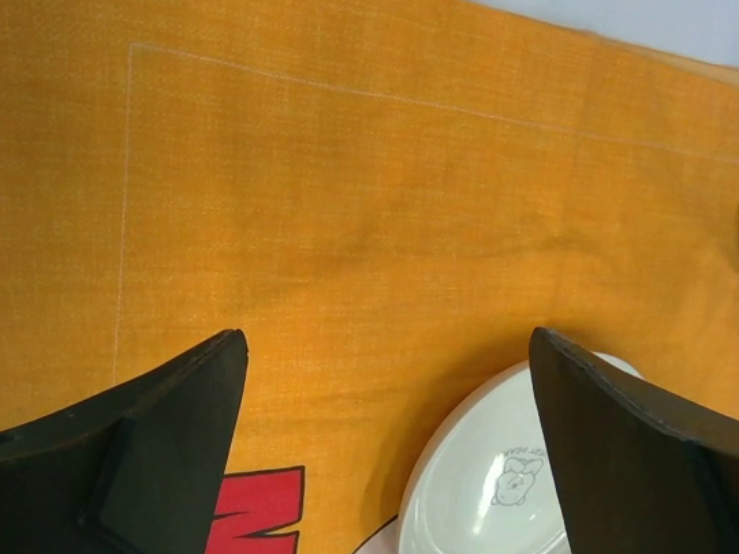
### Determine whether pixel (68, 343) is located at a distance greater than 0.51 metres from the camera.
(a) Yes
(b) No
b

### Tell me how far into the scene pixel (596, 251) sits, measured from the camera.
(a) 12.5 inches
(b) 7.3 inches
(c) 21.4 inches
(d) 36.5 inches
a

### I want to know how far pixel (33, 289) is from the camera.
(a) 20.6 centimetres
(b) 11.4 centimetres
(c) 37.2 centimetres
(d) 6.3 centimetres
a

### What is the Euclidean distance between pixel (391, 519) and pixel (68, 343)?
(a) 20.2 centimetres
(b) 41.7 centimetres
a

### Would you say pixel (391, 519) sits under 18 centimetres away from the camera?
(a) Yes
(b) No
b

